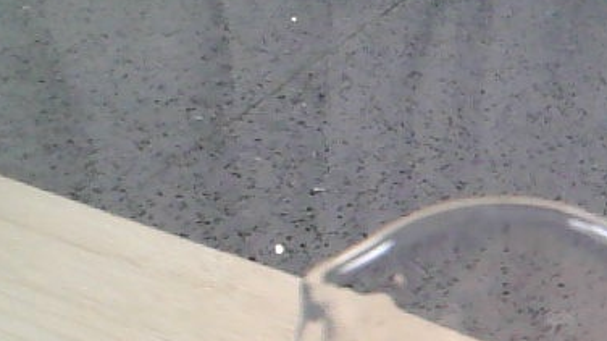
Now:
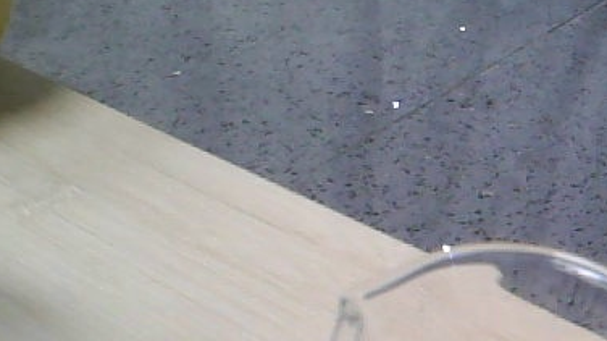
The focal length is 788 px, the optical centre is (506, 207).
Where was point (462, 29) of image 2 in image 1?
[294, 20]
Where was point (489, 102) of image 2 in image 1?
[321, 95]
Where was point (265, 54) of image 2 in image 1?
[88, 65]
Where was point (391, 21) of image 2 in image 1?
[220, 17]
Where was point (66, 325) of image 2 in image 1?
out of view
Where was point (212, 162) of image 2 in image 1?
[30, 193]
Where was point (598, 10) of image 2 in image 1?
out of view
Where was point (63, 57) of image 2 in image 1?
out of view
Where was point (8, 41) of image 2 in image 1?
out of view
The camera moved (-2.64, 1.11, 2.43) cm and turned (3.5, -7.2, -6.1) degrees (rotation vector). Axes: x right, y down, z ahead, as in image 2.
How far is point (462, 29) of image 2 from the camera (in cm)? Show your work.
In image 1: (294, 20)
Lens distortion: small
Corrected for the turn = (294, 20) rotated by (-3.5, 7.2, 6.1) degrees = (417, 58)
Disparity in x = 417 - 462 = -45 px
Pixels from centre = 417 - 506 = -89 px
Depth = (focal length × move right - pixels from centre × move ahead) / disparity = (788 × (-2.64) - (-89) × 2.43) / (-45) = (-2080.32 - (-216.27)) / (-45) = -1864.05 / (-45) = 41.4 cm
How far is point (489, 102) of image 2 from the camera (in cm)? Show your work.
In image 1: (321, 95)
Lens distortion: small
Corrected for the turn = (321, 95) rotated by (-3.5, 7.2, 6.1) degrees = (434, 132)
Disparity in x = 434 - 489 = -55 px
Pixels from centre = 434 - 506 = -72 px
Depth = (focal length × move right - pixels from centre × move ahead) / disparity = (788 × (-2.64) - (-72) × 2.43) / (-55) = (-2080.32 - (-174.96)) / (-55) = -1905.36 / (-55) = 34.6 cm
